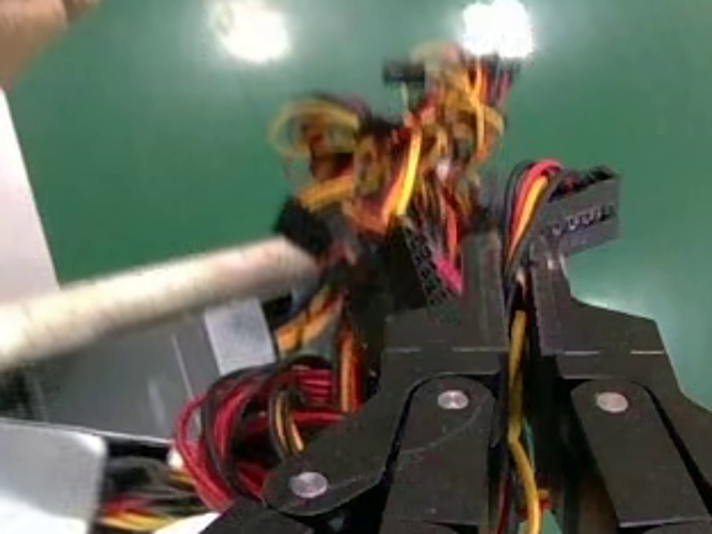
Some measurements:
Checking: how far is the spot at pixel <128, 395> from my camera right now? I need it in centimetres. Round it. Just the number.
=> 41
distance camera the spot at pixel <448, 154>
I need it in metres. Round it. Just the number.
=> 0.44
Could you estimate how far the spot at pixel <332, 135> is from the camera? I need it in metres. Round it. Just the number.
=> 0.53
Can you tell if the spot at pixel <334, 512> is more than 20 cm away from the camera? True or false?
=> false
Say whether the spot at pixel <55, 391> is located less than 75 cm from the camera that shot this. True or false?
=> true
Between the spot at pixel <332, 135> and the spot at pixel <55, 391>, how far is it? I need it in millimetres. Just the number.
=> 201
